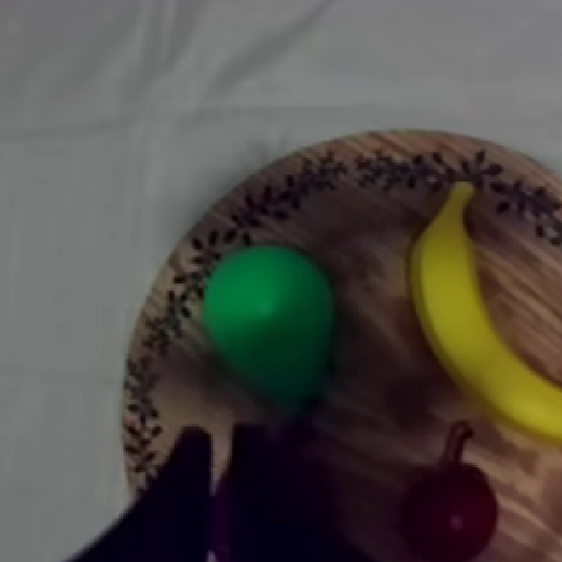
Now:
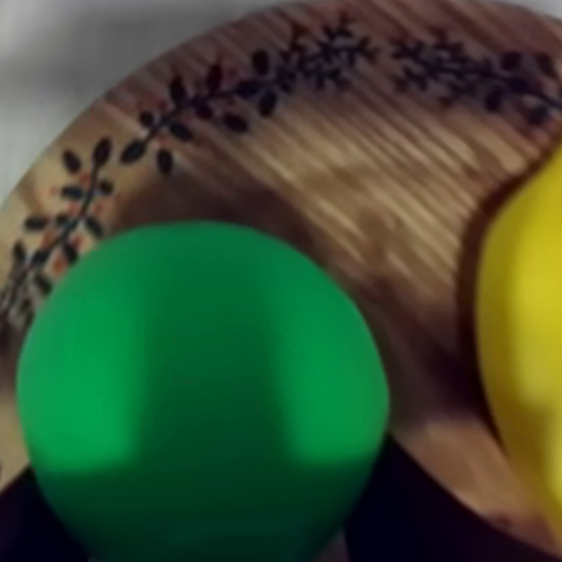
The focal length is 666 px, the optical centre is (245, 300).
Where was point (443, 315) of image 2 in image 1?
[402, 302]
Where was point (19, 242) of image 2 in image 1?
[171, 290]
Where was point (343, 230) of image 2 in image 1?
[343, 265]
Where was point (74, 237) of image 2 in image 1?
[202, 284]
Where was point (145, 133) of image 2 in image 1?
[235, 225]
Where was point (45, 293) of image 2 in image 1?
[187, 316]
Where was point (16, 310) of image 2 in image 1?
[170, 329]
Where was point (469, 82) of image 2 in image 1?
[397, 175]
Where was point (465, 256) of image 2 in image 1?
[407, 267]
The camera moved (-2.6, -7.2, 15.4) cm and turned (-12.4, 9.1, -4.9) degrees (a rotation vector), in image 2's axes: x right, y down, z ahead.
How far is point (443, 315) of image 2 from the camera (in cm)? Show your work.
Match in image 1: (402, 302)
Lens distortion: too large to triangulate
Estimated depth ≈ 18.3 cm
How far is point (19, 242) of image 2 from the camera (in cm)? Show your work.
Match in image 1: (171, 290)
Lens distortion: too large to triangulate
Estimated depth ≈ 19.5 cm
